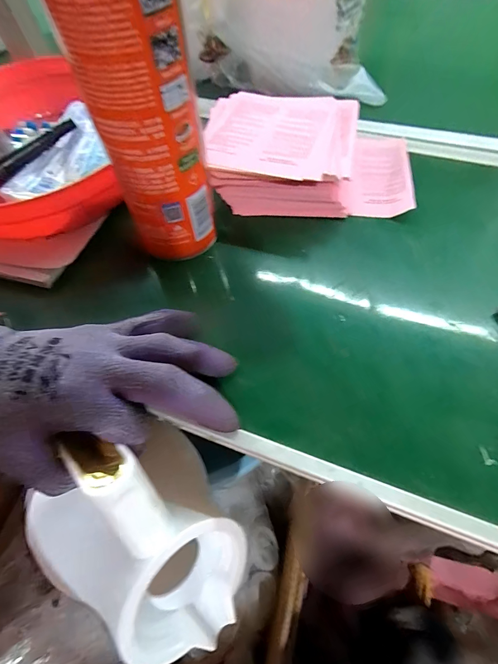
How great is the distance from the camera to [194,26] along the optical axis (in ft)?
1.410

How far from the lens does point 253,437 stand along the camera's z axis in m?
0.194

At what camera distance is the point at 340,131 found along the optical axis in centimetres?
30.0

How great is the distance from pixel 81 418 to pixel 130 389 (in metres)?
0.028

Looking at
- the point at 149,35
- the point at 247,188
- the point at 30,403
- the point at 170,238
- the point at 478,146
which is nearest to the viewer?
the point at 149,35

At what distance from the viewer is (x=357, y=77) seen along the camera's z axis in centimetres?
38.2

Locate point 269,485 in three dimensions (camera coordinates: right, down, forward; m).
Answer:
(0.038, 0.284, 0.599)

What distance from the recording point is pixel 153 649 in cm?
19.5

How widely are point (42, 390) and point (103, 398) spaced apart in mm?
30

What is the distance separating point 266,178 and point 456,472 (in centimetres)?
24.1

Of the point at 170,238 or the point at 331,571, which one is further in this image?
the point at 331,571

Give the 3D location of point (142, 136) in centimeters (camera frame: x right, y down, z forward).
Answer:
(-5.9, -10.9, 18.1)

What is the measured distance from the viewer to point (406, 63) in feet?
2.537

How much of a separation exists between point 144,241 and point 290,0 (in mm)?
297

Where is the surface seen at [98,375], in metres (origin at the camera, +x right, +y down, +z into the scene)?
(-0.084, 0.024, 0.180)

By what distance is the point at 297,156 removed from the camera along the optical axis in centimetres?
26.6

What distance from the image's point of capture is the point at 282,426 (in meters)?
0.200

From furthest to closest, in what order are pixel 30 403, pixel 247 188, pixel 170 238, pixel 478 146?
pixel 478 146, pixel 247 188, pixel 170 238, pixel 30 403

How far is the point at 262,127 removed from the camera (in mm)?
293

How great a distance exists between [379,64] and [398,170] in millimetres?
684

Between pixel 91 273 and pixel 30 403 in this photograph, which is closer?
pixel 30 403

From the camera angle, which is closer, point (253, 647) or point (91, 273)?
point (91, 273)

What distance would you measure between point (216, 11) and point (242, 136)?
0.678ft
